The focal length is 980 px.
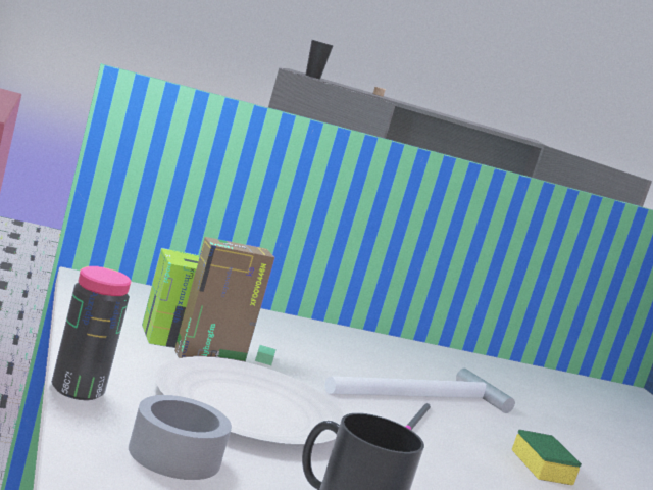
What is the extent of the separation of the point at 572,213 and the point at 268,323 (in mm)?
596

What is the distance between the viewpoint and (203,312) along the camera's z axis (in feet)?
4.34

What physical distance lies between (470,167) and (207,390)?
2.290 ft

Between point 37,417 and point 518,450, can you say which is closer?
point 518,450

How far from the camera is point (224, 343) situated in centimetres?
134.6

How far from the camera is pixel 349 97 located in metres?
2.95

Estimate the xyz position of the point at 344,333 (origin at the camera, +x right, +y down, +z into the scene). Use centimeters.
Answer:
(3.1, 15.3, 169.7)

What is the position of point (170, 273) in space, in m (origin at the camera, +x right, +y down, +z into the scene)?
(-0.215, 0.039, 1.346)

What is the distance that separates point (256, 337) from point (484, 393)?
368 millimetres

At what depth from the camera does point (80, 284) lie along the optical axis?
43.26 inches

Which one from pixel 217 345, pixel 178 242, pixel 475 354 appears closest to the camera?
pixel 217 345

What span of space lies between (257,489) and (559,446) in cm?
49.7

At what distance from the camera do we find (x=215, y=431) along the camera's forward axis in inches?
40.36

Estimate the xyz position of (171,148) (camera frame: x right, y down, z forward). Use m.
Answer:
(-0.252, -0.157, 1.590)

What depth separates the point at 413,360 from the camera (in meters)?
1.66

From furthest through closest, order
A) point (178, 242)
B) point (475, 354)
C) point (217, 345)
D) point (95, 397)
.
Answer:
point (475, 354)
point (178, 242)
point (217, 345)
point (95, 397)

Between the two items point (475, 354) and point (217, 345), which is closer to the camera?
point (217, 345)

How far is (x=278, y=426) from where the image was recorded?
3.946ft

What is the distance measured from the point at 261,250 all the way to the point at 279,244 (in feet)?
1.07

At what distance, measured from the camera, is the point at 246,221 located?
1.65 meters

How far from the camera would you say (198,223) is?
163.3 cm

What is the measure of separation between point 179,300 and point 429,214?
1.791ft
